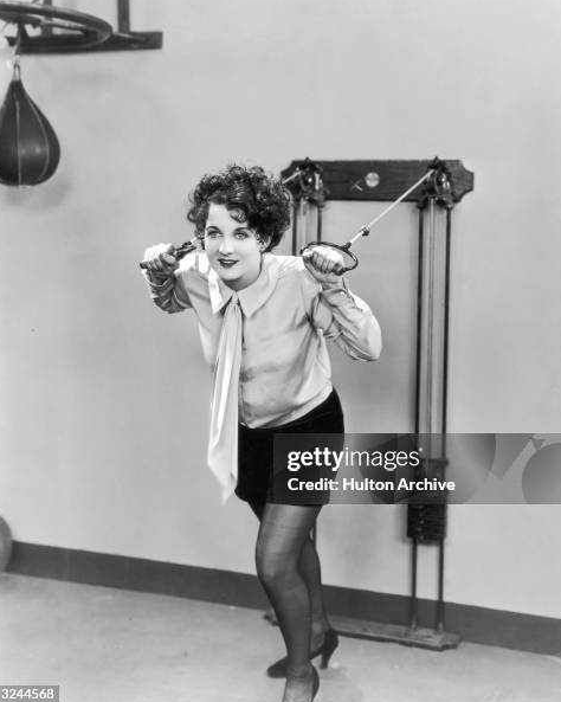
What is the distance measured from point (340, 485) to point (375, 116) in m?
1.33

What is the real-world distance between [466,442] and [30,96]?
2114mm

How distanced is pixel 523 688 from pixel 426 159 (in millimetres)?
1767

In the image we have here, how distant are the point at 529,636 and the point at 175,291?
67.2 inches

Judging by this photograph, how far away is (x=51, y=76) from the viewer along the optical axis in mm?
4052

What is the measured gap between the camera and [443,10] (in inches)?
135

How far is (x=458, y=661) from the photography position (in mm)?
3514

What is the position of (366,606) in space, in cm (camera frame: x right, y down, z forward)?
(31, 94, 381)

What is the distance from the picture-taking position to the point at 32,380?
4.25 m

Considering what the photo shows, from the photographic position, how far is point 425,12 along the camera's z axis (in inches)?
136

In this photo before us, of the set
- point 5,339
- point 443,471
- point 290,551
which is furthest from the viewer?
point 5,339

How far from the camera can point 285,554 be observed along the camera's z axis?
9.71 ft

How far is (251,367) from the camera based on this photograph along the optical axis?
2990 millimetres

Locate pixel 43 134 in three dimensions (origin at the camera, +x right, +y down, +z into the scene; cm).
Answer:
(-88, -80, 383)

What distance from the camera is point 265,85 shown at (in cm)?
373

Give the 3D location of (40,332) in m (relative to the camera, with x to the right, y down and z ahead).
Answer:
(-0.97, -0.08, 4.22)

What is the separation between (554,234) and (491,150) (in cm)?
35

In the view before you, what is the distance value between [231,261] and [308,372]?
42 cm

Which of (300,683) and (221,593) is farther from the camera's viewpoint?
(221,593)

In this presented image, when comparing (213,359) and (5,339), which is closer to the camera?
(213,359)

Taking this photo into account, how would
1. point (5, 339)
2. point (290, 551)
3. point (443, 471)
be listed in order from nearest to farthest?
point (290, 551) → point (443, 471) → point (5, 339)

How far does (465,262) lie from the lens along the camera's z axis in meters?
3.52
